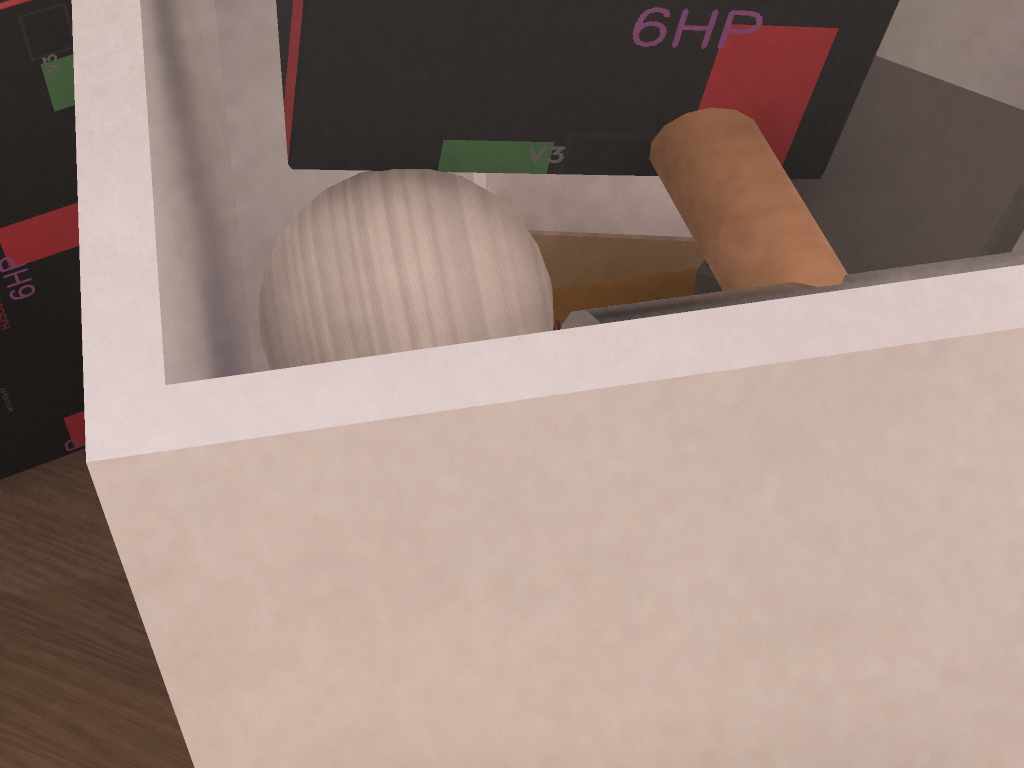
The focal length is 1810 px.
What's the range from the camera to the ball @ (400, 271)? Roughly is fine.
Roughly 38 centimetres from the viewpoint.
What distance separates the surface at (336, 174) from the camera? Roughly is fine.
The depth is 62 centimetres.
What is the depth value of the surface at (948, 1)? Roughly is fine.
About 57 centimetres from the camera.
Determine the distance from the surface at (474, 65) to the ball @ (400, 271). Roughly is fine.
It comes to 5 centimetres.
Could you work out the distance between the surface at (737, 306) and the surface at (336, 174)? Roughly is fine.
The distance is about 34 centimetres.
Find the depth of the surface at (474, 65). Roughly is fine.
Roughly 38 centimetres.
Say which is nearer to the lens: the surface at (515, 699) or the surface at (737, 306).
The surface at (737, 306) is closer to the camera.
